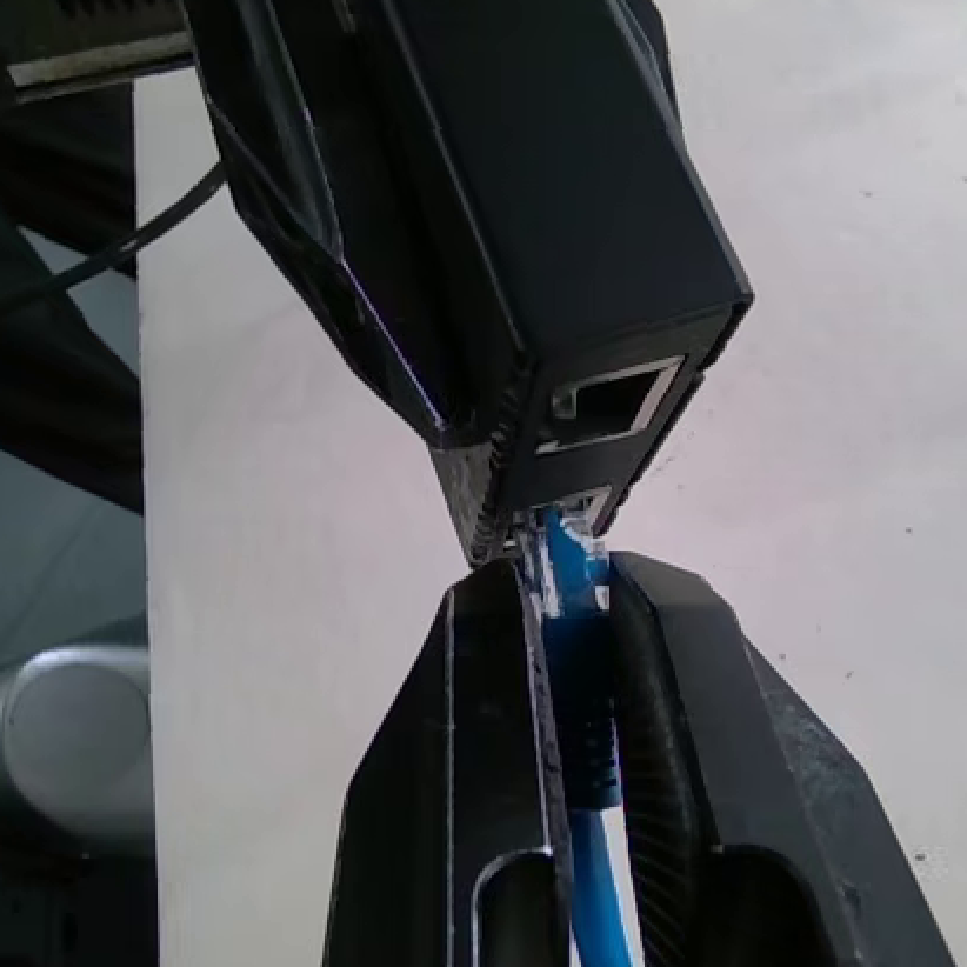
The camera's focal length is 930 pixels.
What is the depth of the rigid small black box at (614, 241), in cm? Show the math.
Real size ≈ 2.2 cm
Edges: (440, 267), (717, 226)
Apparent size = √((717 - 440)² + (267 - 226)²) = 280 px
Depth = focal length × real size / apparent size = 930 × 2.2 / 280 = 7.3 cm
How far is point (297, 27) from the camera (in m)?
0.078
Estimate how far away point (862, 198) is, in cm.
23.9
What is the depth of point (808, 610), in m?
0.200
